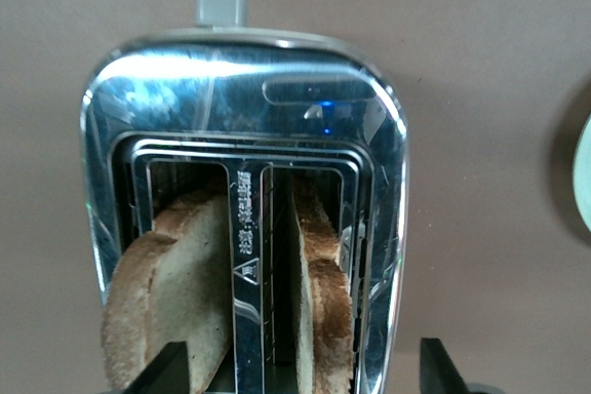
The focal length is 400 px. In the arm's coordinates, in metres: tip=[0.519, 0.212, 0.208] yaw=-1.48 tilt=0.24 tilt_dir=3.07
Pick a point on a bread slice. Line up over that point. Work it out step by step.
Bread slice: at (169, 291)
Going straight down, the gripper lands at: (306, 349)
Offset right in the image: about -0.059 m
Offset up in the image: about 0.020 m
Image right, in the arm's axes = (cos(yaw), sin(yaw)) = (cos(-1.48), sin(-1.48)) = (0.091, -0.996)
Image up, in the arm's axes = (-sin(yaw), cos(yaw)) = (0.996, 0.091)
Move = offset right * image right + offset up * image up = -0.059 * (0.091, -0.996) + 0.020 * (0.996, 0.091) = (0.015, 0.061) m
New position = tip + move = (0.519, 0.212) + (0.015, 0.061) = (0.534, 0.273) m
Distance to move = sqrt(0.015^2 + 0.061^2) = 0.063 m
Lined up before the move (within 0.02 m)? 0.063 >= 0.02, so no
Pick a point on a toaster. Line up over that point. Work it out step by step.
Toaster: at (247, 107)
Going straight down, the gripper lands at: (306, 349)
Offset right in the image: about -0.025 m
Offset up in the image: about 0.095 m
Image right, in the arm's axes = (cos(yaw), sin(yaw)) = (cos(-1.48), sin(-1.48)) = (0.091, -0.996)
Image up, in the arm's axes = (-sin(yaw), cos(yaw)) = (0.996, 0.091)
Move = offset right * image right + offset up * image up = -0.025 * (0.091, -0.996) + 0.095 * (0.996, 0.091) = (0.092, 0.034) m
New position = tip + move = (0.519, 0.212) + (0.092, 0.034) = (0.611, 0.246) m
Distance to move = sqrt(0.092^2 + 0.034^2) = 0.098 m
Lined up before the move (within 0.02 m)? 0.098 >= 0.02, so no
